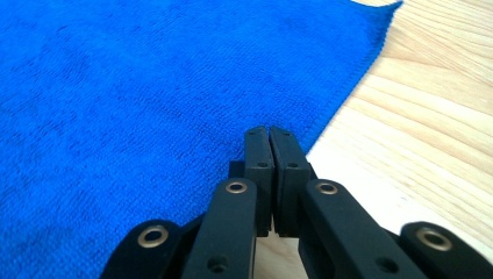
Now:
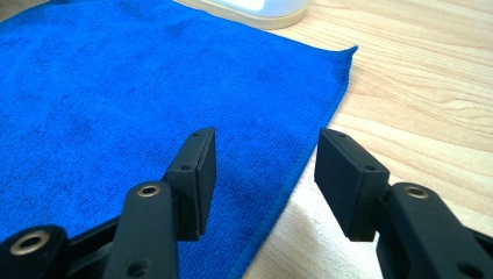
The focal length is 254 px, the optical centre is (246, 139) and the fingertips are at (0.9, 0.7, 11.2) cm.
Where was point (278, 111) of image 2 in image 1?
[298, 68]
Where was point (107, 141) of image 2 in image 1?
[105, 82]
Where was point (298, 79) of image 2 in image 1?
[325, 35]
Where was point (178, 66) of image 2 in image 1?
[190, 7]
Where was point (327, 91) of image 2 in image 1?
[357, 52]
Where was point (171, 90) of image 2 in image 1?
[180, 32]
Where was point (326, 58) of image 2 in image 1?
[362, 14]
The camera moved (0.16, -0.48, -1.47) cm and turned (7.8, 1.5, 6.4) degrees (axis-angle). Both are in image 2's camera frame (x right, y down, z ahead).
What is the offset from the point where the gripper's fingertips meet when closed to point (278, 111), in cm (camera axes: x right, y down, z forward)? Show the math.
In image 1: (298, 68)
Lens distortion: small
Corrected for the turn = (298, 68) rotated by (-7.8, -1.5, -6.4) degrees = (284, 100)
Shift in y = 100 − 111 = -11 px
Pixels from centre = 100 − 139 = -39 px
Depth = (focal length × move down − pixels from centre × move ahead) ÷ shift = (254 × (-0.48) − (-39) × (-1.47)) ÷ (-11) = (-121.92 − 57.33) ÷ (-11) = -179.25 ÷ (-11) = 16.3 cm
Right of the camera = (x − centre x) × depth ÷ focal length = (278 − 246) × 16.3 ÷ 254 = 2.1 cm
Down from the camera = (y − centre y) × depth ÷ focal length = (111 − 139) × 16.3 ÷ 254 = -1.8 cm
Offset = (right, down, depth) − fingertips = (2.1, -1.8, 16.3) − (0.9, 0.7, 11.2) = (1.2, -2.5, 5.1) cm
Would the fingertips close on that exact spot? no
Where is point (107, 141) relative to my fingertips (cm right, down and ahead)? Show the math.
In image 1: (105, 82)
Lens distortion: small
Corrected for the turn = (105, 82) rotated by (-7.8, -1.5, -6.4) degrees = (95, 133)
Shift in x = 95 − 107 = -12 px
Pixels from centre = 95 − 246 = -151 px
Depth = (focal length × move right − pixels from centre × move ahead) ÷ shift = (254 × 0.16 − (-151) × (-1.47)) ÷ (-12) = (40.64 − 221.97) ÷ (-12) = -181.33 ÷ (-12) = 15.1 cm
Right of the camera = (x − centre x) × depth ÷ focal length = (107 − 246) × 15.1 ÷ 254 = -8.3 cm
Down from the camera = (y − centre y) × depth ÷ focal length = (141 − 139) × 15.1 ÷ 254 = 0.1 cm
Offset = (right, down, depth) − fingertips = (-8.3, 0.1, 15.1) − (0.9, 0.7, 11.2) = (-9.2, -0.6, 3.9) cm
Would the fingertips close on that exact spot? no
